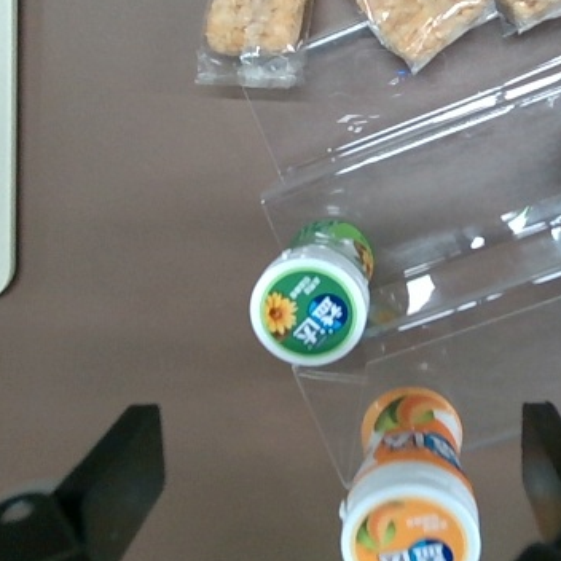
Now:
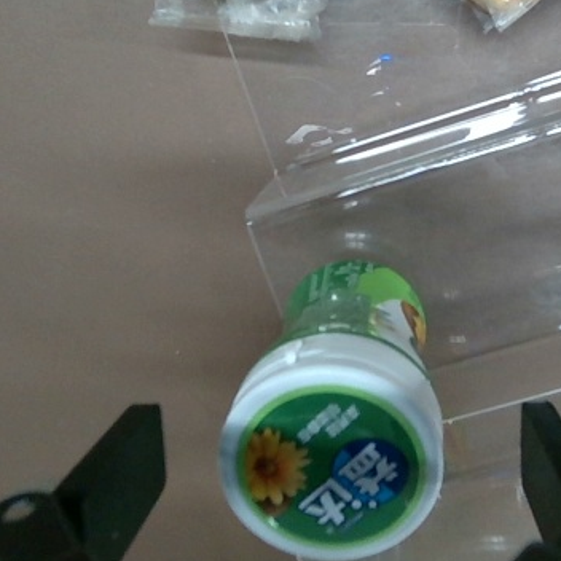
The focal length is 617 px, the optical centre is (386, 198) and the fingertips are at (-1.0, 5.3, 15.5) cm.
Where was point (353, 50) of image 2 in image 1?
[325, 90]
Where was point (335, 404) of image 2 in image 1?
[307, 276]
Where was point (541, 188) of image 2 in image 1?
[438, 170]
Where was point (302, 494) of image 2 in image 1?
[294, 327]
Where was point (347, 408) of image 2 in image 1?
[314, 278]
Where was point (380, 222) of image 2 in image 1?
[342, 197]
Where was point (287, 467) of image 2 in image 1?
[285, 312]
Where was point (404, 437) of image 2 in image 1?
[343, 293]
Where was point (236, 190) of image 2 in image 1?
[254, 188]
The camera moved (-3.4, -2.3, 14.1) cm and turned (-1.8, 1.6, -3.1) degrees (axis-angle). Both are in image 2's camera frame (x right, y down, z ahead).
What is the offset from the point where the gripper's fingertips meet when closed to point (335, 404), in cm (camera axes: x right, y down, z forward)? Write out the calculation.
In image 1: (307, 276)
Lens distortion: small
Corrected for the turn = (307, 276) rotated by (1.8, -1.6, 3.1) degrees = (286, 252)
Shift in y = 252 - 404 = -152 px
Pixels from centre = 252 - 198 = 54 px
Depth = (focal length × move down - pixels from centre × move ahead) / shift = (617 × (-2.3) - 54 × 14.1) / (-152) = (-1419.1 - 761.4) / (-152) = -2180.5 / (-152) = 14.3 cm
Right of the camera = (x - centre x) × depth / focal length = (335 - 386) × 14.3 / 617 = -1.2 cm
Down from the camera = (y - centre y) × depth / focal length = (404 - 198) × 14.3 / 617 = 4.8 cm
From the fingertips = (right, down, depth) - fingertips = (-1.2, 4.8, 14.3) - (-1.0, 5.3, 15.5) = (-0.2, -0.5, -1.2) cm
Between the fingers? yes
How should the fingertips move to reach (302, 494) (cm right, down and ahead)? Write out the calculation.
In image 1: (294, 327)
Lens distortion: small
Corrected for the turn = (294, 327) rotated by (1.8, -1.6, 3.1) degrees = (271, 302)
Shift in y = 302 - 494 = -192 px
Pixels from centre = 302 - 198 = 104 px
Depth = (focal length × move down - pixels from centre × move ahead) / shift = (617 × (-2.3) - 104 × 14.1) / (-192) = (-1419.1 - 1466.4) / (-192) = -2885.5 / (-192) = 15.0 cm
Right of the camera = (x - centre x) × depth / focal length = (302 - 386) × 15.0 / 617 = -2.0 cm
Down from the camera = (y - centre y) × depth / focal length = (494 - 198) × 15.0 / 617 = 7.2 cm
From the fingertips = (right, down, depth) - fingertips = (-2.0, 7.2, 15.0) - (-1.0, 5.3, 15.5) = (-1.0, 1.9, -0.5) cm
Between the fingers? no
